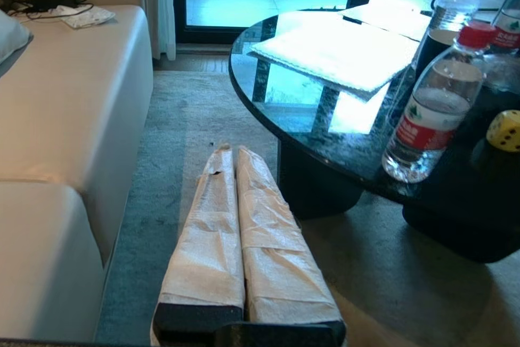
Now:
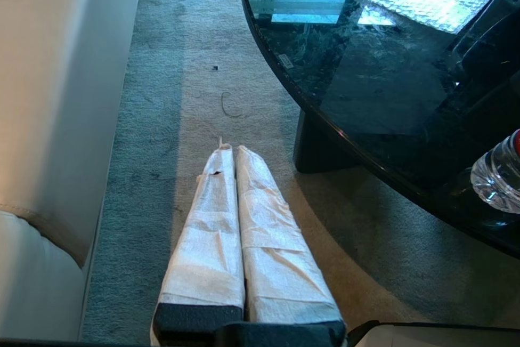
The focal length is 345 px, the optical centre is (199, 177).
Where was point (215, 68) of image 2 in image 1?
[211, 144]
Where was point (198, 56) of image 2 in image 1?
[197, 136]
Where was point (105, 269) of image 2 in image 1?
[114, 296]
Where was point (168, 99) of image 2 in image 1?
[172, 166]
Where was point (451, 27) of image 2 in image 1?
[370, 89]
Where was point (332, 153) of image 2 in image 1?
[307, 197]
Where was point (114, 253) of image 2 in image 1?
[122, 283]
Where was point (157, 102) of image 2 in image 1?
[164, 167]
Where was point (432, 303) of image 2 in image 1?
[407, 324]
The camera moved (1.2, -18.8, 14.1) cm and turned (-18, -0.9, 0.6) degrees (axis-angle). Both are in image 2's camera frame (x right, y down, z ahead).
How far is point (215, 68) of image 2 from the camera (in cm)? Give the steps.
In image 1: (211, 144)
Lens distortion: small
With the camera's turn undone = (211, 144) rotated by (18, 0.9, -0.6) degrees = (217, 27)
Parallax in y = 27 - 68 = -41 px
Pixels from centre = 27 - 177 = -150 px
Depth = (focal length · move down - pixels from centre · move ahead) / parallax = (345 · (-18.8) - (-150) · 14.1) / (-41) = (-6486 - (-2115)) / (-41) = -4371 / (-41) = 106.6 cm
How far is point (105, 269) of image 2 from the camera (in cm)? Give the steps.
In image 1: (114, 296)
Lens distortion: small
With the camera's turn undone = (114, 296) rotated by (18, 0.9, -0.6) degrees = (125, 184)
Parallax in y = 184 - 269 = -85 px
Pixels from centre = 184 - 177 = 7 px
Depth = (focal length · move down - pixels from centre · move ahead) / parallax = (345 · (-18.8) - 7 · 14.1) / (-85) = (-6486 - 98.7) / (-85) = -6584.7 / (-85) = 77.5 cm
